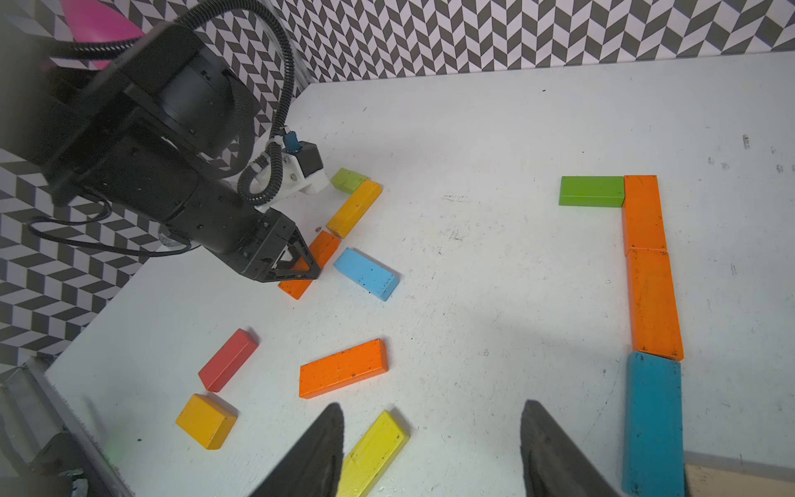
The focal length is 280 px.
How much distance separates the camera from the teal block at pixel [653, 421]?
Along the camera's viewing axis, the teal block at pixel [653, 421] is 7.3 inches out.
Looking at the green head block at pixel [591, 190], how wide is it?
A gripper closing on the green head block at pixel [591, 190] needs an opening of about 1.3 inches.
Please compare the pale green block at pixel [348, 179] and the green head block at pixel [591, 190] and say which is nearer to the camera.
Out of the pale green block at pixel [348, 179] and the green head block at pixel [591, 190], closest to the camera is the green head block.
